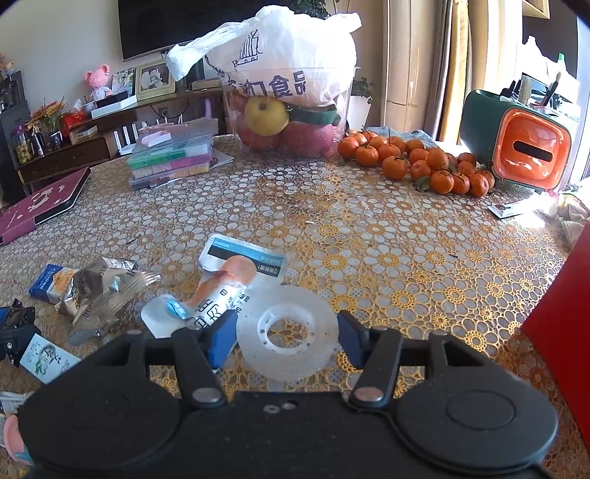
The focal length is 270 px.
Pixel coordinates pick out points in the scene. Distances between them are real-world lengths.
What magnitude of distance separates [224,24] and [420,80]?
1283 millimetres

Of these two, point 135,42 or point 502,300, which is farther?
point 135,42

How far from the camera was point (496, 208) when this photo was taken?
0.954 ft

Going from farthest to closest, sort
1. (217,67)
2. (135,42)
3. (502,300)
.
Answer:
(135,42), (217,67), (502,300)

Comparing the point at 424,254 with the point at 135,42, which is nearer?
the point at 424,254

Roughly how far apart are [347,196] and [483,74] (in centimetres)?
131.5

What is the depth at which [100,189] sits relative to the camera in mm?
388

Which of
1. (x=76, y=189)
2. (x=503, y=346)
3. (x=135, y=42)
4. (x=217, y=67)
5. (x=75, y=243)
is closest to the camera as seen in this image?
(x=503, y=346)

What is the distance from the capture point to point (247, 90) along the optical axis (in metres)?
0.331

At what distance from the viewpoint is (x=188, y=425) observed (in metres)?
0.045

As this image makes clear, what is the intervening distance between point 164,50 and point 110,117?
586 mm

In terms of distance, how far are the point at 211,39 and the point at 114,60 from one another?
190.2 cm

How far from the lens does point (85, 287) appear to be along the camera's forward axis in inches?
6.87

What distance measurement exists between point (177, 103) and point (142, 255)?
1746 mm

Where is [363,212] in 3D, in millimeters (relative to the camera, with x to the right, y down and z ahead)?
(81, -43, 294)

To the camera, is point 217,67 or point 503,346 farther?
point 217,67

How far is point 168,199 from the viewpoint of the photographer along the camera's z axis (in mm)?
337

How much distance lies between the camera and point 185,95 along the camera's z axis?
133.5 cm

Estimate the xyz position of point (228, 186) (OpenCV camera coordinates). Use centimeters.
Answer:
(-8.1, -8.6, 35.2)

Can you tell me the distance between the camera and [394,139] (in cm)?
40.8

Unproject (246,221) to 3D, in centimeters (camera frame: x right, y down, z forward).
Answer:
(-4.5, -3.1, 28.6)

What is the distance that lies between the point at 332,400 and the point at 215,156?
44.5 centimetres

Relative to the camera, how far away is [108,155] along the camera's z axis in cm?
148.1
